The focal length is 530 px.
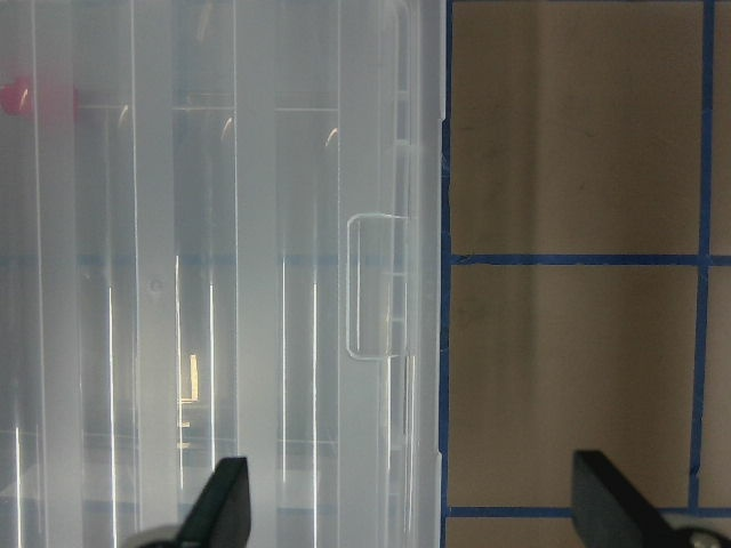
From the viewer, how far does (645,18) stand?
0.475m

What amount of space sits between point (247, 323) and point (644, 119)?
1.310ft

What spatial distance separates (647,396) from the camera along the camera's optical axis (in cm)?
49.5

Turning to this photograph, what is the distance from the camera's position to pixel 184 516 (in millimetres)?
451

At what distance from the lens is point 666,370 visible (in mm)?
493

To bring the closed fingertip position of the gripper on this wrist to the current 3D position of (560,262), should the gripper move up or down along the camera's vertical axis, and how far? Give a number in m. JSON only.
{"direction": "up", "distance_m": 0.069}

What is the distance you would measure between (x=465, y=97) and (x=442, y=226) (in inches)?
4.66

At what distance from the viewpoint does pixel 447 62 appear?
0.482 meters

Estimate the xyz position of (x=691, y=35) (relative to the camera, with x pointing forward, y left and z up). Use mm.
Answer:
(475, -291, 215)

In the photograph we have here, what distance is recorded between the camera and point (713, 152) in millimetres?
480

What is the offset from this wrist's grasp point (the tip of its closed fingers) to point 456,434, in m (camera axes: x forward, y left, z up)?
(0.340, -0.071, -0.093)

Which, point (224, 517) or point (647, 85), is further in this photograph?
point (647, 85)

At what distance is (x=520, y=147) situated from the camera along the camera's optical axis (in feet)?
1.587

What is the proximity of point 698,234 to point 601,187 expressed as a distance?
0.326ft

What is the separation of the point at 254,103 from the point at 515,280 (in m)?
0.279

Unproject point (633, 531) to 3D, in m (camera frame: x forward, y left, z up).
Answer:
(0.111, -0.056, -0.054)

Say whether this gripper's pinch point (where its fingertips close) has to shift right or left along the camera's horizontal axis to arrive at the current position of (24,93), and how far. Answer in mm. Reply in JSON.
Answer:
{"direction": "left", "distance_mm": 299}

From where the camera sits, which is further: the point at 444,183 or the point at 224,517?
the point at 444,183

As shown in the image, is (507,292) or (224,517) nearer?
(224,517)

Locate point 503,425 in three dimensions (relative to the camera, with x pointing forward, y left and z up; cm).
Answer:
(49.9, -12.7, -14.2)

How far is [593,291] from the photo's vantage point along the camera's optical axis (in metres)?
0.490

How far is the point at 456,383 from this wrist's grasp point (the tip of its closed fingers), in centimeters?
34.8

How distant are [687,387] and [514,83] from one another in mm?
323

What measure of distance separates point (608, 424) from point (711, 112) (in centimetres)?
30.0

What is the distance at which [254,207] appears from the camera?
1.488 feet
